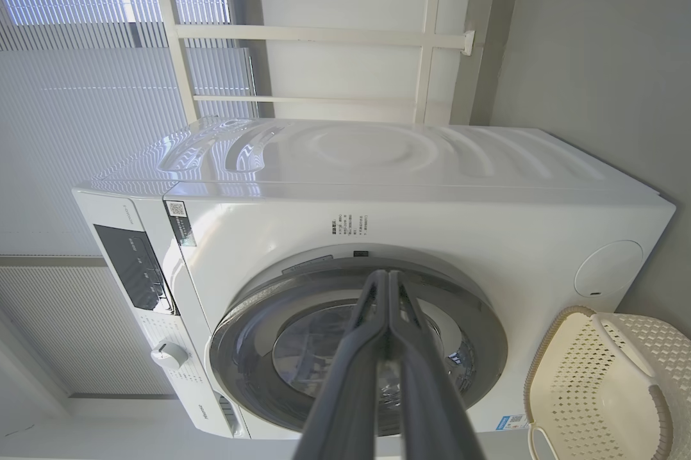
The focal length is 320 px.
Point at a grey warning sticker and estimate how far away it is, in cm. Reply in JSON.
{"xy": [175, 205], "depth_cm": 36.9}
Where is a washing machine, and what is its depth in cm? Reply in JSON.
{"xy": [249, 218], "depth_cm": 37.9}
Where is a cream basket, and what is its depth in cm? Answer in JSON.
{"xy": [631, 398], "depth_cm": 49.6}
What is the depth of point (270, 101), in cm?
102.7
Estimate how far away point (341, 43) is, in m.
0.933
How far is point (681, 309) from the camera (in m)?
0.407
